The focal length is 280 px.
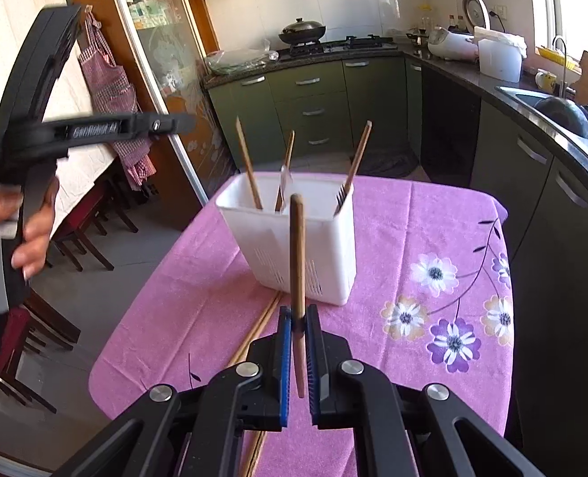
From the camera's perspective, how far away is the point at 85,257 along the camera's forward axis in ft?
6.141

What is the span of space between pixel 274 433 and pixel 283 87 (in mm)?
1749

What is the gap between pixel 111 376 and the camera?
12.93 inches

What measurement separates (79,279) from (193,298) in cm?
201.1

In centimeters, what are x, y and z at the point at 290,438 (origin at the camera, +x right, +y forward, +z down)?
(-0.4, 24.3, 21.7)

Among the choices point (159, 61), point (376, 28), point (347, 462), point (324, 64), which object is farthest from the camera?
point (376, 28)

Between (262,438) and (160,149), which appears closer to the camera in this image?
(262,438)

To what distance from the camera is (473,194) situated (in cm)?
44.1

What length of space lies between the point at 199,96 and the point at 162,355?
1.636 meters

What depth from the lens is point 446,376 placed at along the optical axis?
25.0cm

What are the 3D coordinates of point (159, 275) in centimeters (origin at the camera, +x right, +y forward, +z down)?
(-24.9, 46.6, 6.6)

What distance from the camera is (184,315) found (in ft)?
1.286

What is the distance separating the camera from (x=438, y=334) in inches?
11.38

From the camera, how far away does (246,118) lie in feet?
5.630

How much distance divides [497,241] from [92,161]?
1.483m

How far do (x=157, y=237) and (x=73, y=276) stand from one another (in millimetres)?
928

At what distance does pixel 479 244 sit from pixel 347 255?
24.5 centimetres

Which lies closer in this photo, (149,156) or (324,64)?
(149,156)

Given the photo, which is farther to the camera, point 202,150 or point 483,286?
point 202,150

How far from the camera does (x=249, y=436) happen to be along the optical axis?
0.821ft

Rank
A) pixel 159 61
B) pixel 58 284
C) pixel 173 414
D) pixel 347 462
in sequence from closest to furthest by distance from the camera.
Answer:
pixel 173 414 < pixel 347 462 < pixel 159 61 < pixel 58 284

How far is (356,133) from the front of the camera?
5.807 feet

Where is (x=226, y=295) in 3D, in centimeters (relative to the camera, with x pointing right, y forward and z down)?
(-10.3, 40.3, 8.5)
